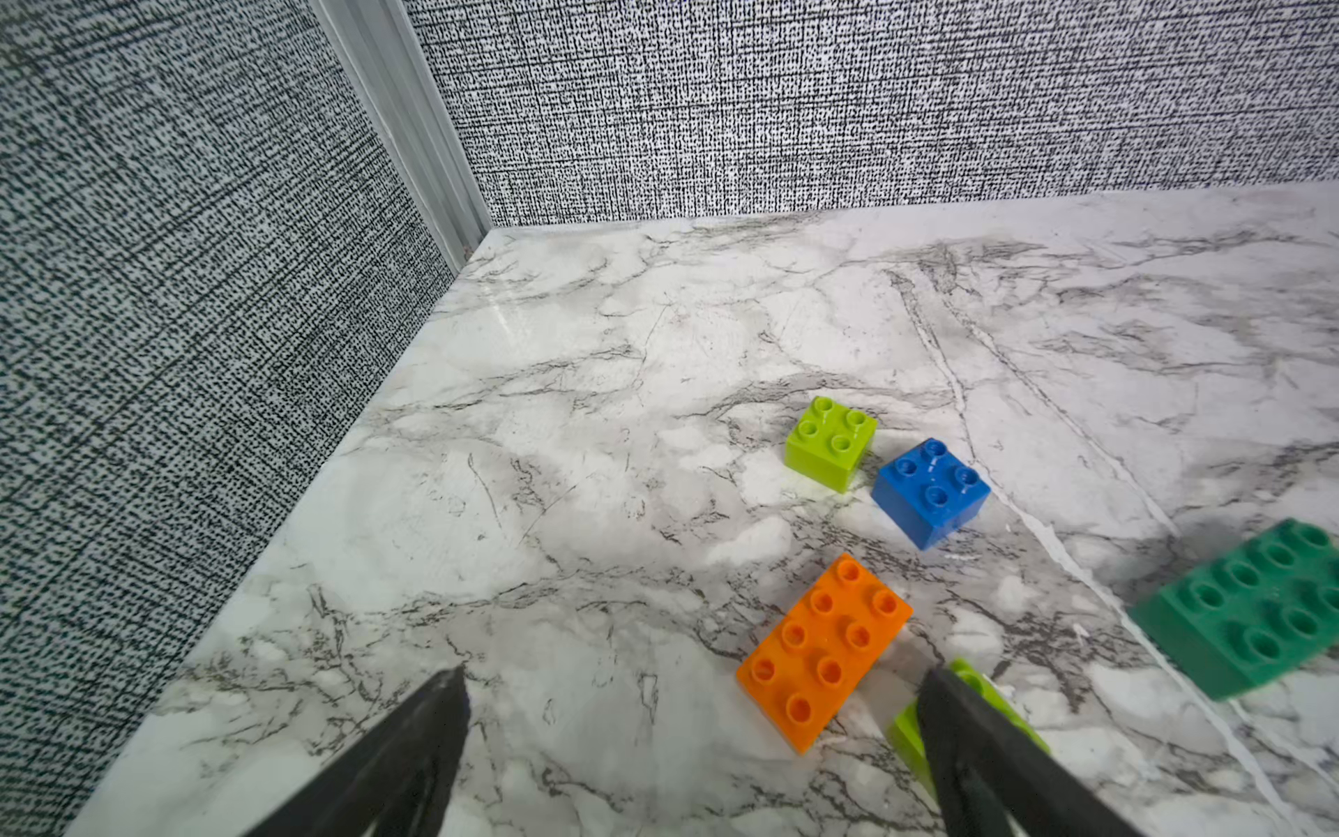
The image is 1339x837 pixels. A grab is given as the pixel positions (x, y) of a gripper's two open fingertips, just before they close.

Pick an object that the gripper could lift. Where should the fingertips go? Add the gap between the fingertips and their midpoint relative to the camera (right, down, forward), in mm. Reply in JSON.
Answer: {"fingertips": [[810, 516], [863, 403]], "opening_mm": 69, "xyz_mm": [72, 13, 219]}

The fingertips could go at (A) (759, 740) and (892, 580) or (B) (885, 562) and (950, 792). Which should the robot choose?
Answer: A

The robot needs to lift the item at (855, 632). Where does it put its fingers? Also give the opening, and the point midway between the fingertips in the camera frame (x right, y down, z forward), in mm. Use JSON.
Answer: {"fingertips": [[769, 592], [889, 711]], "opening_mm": 53, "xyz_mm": [51, 76, 172]}

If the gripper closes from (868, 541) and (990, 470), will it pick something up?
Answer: Yes

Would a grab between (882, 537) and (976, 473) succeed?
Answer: Yes

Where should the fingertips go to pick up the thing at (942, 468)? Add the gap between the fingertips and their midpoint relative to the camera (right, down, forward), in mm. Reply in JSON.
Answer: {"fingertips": [[868, 541], [976, 460]], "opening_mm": 65, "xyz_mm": [103, 29, 201]}

